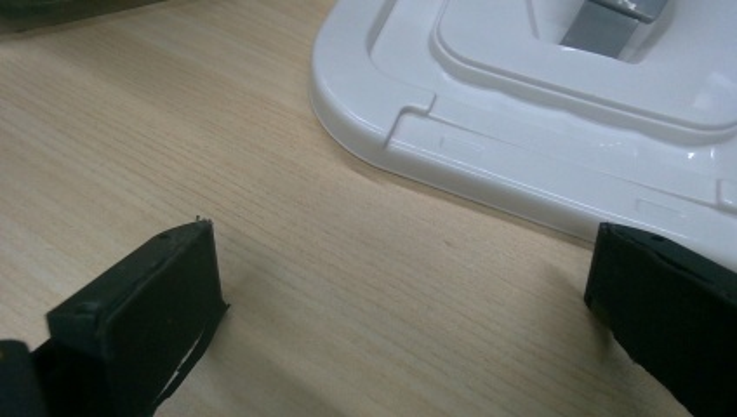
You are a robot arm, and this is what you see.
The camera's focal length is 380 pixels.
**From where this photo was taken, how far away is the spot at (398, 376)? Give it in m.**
0.088 metres.

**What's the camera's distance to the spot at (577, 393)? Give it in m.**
0.086 metres.

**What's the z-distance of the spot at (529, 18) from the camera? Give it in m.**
0.129 metres.

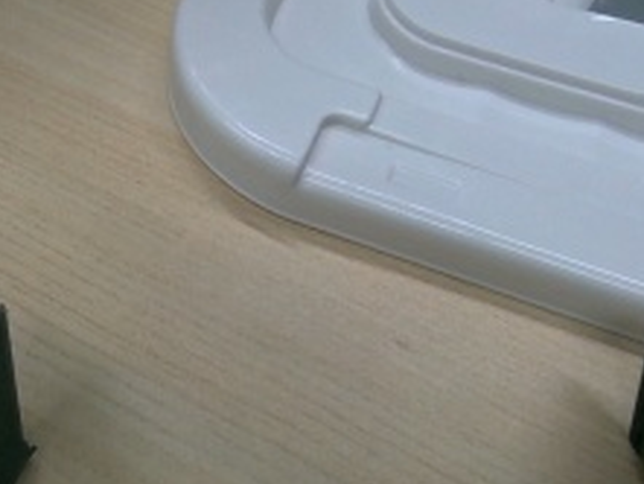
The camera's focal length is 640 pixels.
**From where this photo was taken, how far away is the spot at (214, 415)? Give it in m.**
0.095 metres.

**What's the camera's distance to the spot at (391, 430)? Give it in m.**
0.096 metres.

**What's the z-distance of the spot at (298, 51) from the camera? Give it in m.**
0.125 metres.

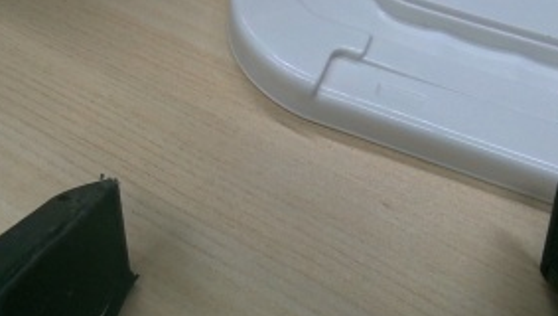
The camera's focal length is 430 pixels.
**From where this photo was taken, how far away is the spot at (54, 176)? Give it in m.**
0.109 metres.

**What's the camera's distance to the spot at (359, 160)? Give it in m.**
0.108 metres.

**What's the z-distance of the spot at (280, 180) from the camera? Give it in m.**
0.106 metres.

